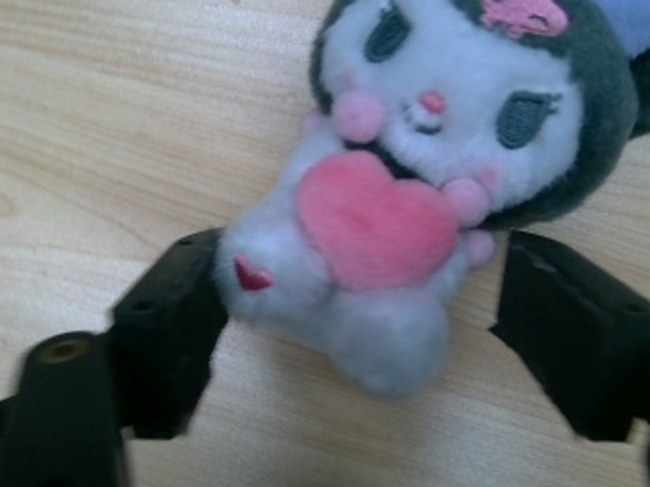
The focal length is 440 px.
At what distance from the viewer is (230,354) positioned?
13.2cm

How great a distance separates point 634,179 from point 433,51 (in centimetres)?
8.6

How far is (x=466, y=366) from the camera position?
13.0cm

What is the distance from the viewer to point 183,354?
74mm

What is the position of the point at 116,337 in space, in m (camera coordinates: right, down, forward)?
(-0.032, 0.015, 0.069)

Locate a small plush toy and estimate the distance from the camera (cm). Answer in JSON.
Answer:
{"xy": [407, 171], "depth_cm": 7.7}

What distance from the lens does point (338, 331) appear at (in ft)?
0.257

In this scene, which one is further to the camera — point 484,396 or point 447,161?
point 484,396

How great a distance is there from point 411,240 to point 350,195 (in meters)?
0.013

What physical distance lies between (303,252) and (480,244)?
0.035 meters

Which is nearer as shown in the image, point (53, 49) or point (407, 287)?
point (407, 287)

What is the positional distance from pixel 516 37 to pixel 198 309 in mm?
76

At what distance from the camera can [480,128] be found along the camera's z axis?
3.35 inches

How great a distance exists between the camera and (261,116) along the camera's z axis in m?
0.131

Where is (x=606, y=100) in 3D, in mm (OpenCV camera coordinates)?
(51, -26, 79)

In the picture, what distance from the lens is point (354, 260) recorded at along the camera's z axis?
7.5 centimetres

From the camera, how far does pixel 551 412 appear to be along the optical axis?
0.423ft
